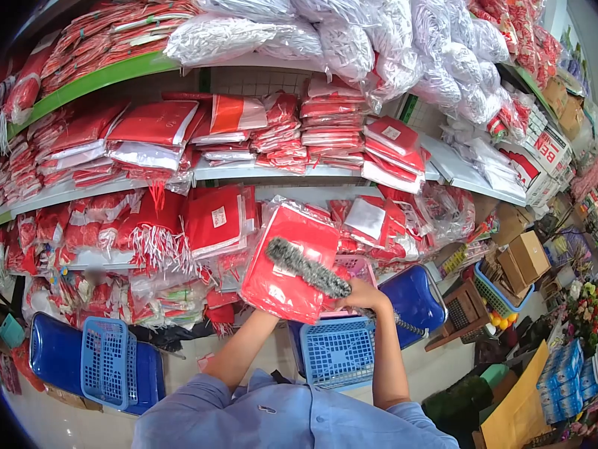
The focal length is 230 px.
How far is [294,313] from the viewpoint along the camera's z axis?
445 mm

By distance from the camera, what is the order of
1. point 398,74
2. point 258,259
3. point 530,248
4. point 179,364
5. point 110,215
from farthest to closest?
point 179,364 > point 530,248 > point 110,215 > point 258,259 > point 398,74

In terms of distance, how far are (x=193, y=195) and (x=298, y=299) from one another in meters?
0.676

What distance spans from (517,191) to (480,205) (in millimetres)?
401

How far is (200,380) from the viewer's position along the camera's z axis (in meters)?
0.288

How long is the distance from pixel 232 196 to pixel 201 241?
0.675 ft

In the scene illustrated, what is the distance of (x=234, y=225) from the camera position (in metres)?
0.779

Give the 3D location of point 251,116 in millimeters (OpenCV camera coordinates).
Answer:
(-116, -257, 500)

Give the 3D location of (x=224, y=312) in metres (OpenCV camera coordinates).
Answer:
(-0.438, 0.507, 1.219)

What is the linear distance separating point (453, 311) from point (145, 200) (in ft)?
6.038

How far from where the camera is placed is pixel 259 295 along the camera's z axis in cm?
44.3

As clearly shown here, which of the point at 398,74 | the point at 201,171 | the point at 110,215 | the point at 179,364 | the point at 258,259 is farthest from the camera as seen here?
the point at 179,364

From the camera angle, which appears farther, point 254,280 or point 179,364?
point 179,364

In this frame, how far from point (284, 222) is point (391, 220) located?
646 mm

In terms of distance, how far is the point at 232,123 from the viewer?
1.596ft

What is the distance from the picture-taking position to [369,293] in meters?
0.431

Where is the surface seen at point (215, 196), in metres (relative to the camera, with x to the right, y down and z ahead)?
(-0.323, -0.109, 0.846)

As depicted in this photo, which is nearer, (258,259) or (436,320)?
(258,259)

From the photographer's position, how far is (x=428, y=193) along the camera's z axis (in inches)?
46.00

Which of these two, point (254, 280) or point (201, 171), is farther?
point (201, 171)

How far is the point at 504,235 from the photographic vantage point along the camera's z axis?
4.621ft

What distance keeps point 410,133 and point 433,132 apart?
51.1 centimetres

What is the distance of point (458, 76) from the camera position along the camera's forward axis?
0.348 metres
